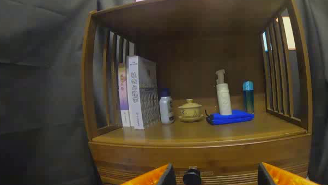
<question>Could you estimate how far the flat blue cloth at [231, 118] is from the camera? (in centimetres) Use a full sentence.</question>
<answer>The flat blue cloth at [231, 118] sits 46.6 centimetres from the camera.</answer>
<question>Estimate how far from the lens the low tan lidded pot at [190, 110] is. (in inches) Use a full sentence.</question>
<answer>From the viewpoint of this photo, the low tan lidded pot at [190, 110] is 20.9 inches away.</answer>
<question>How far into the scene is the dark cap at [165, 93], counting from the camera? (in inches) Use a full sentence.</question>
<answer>The dark cap at [165, 93] lies at roughly 21.6 inches from the camera.</answer>
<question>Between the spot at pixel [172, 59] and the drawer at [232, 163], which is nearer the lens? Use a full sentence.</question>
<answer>Depth-wise, of the drawer at [232, 163] and the spot at pixel [172, 59], the nearer is the drawer at [232, 163].</answer>
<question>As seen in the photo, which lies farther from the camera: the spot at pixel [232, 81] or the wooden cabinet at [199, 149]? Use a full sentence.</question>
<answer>As for the spot at pixel [232, 81] and the wooden cabinet at [199, 149], the farther away is the spot at pixel [232, 81].</answer>
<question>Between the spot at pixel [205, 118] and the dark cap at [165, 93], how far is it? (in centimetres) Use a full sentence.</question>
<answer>The distance separating the dark cap at [165, 93] and the spot at pixel [205, 118] is roughly 15.4 centimetres.</answer>
